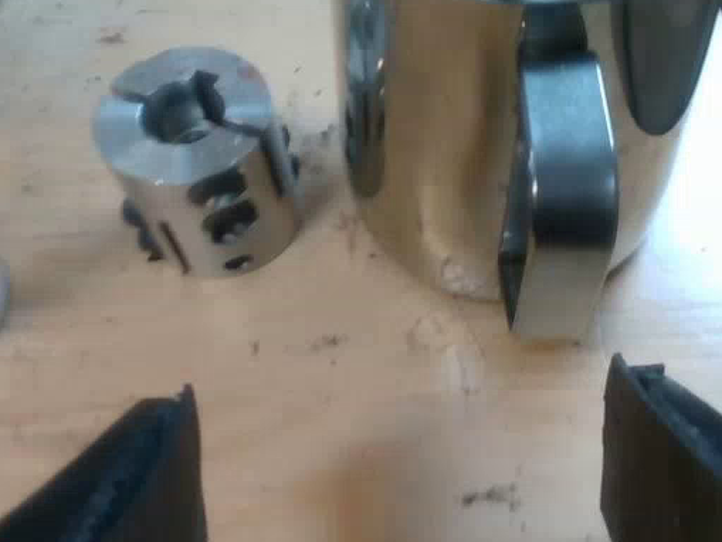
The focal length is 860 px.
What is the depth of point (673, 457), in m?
0.095
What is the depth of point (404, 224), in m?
0.197
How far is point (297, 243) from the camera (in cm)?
22.2
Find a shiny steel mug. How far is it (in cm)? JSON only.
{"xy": [522, 51], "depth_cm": 13.7}
